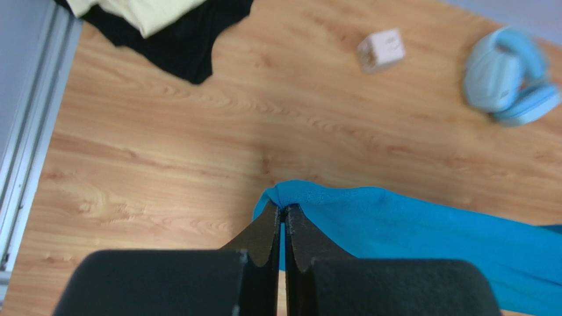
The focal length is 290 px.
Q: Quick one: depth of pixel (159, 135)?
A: Around 45.3cm.
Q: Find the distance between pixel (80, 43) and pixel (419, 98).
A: About 60.6cm apart.
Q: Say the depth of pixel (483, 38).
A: The depth is 58.1cm.
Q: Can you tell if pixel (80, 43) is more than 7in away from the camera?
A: Yes
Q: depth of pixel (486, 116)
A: Somewhere near 60.9cm.
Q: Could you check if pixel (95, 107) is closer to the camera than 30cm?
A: No
